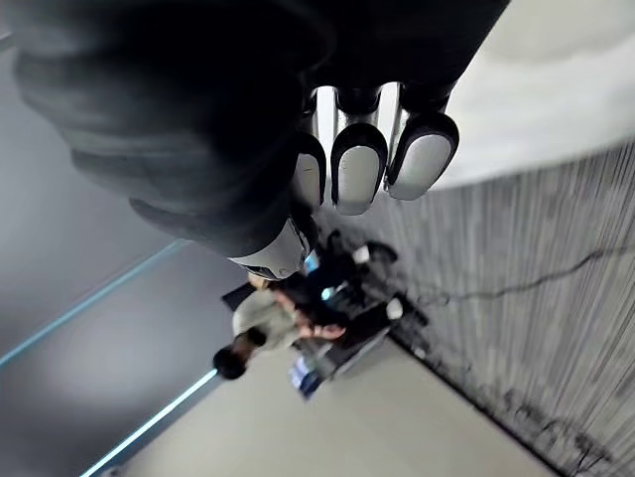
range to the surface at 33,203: 135 centimetres
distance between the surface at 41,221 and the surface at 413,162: 183 centimetres
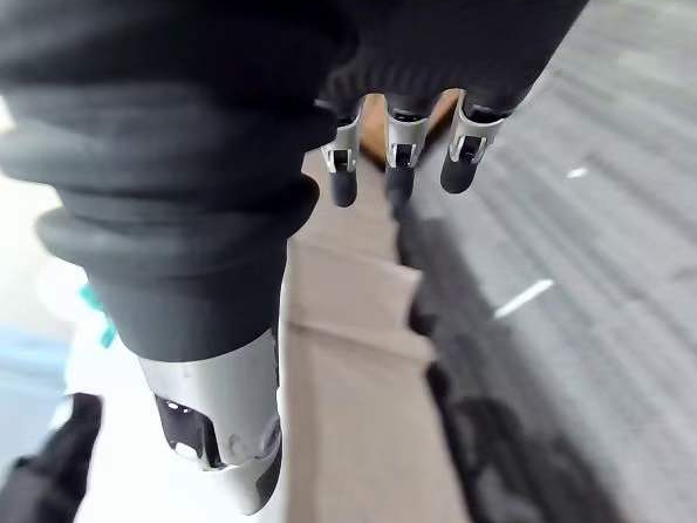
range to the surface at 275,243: 7 centimetres
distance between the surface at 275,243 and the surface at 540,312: 72 centimetres
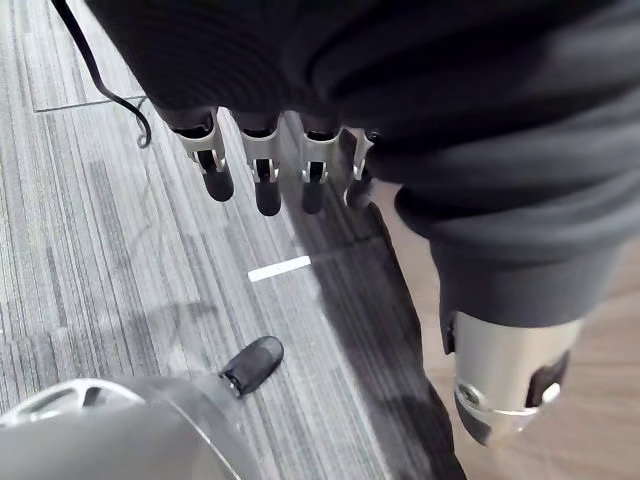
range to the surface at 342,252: 67 centimetres
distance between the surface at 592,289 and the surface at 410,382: 63 centimetres
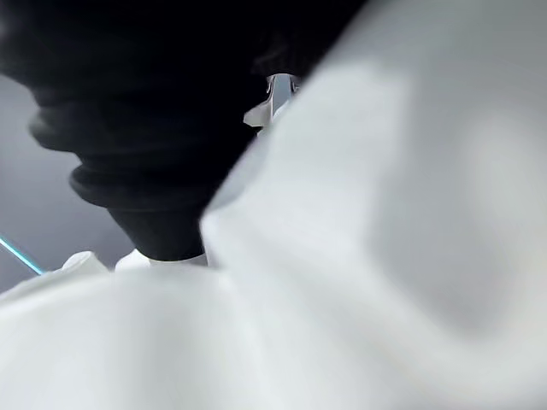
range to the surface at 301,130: 10 centimetres
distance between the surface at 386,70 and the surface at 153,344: 13 centimetres
